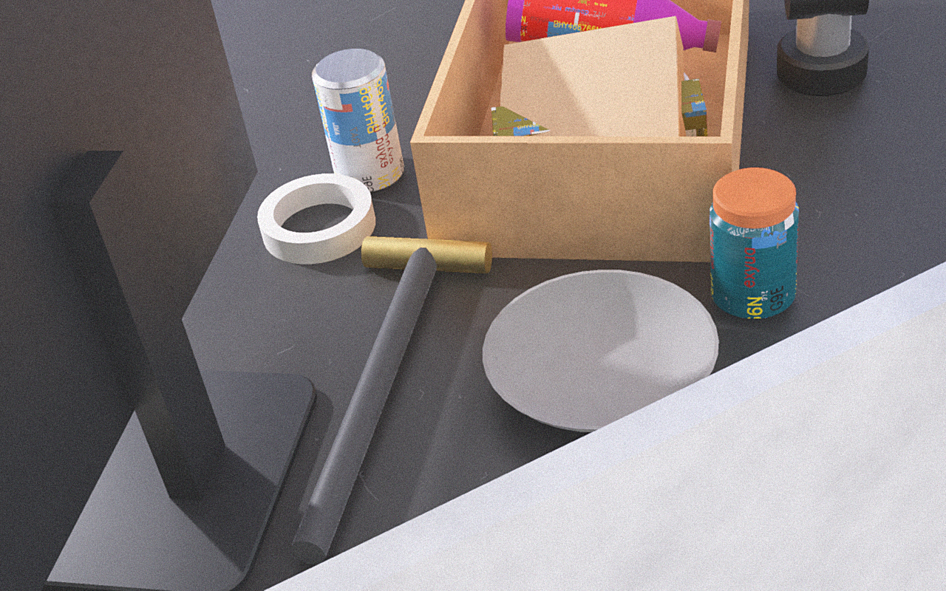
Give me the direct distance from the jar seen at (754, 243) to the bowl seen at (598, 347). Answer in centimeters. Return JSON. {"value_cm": 14.7}
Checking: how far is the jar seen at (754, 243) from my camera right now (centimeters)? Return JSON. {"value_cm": 102.7}
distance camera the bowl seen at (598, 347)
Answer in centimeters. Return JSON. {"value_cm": 107.5}
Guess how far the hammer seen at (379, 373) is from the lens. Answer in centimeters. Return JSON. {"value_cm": 105.3}
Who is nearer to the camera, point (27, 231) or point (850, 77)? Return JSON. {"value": "point (27, 231)"}
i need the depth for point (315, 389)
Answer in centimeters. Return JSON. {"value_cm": 108.4}
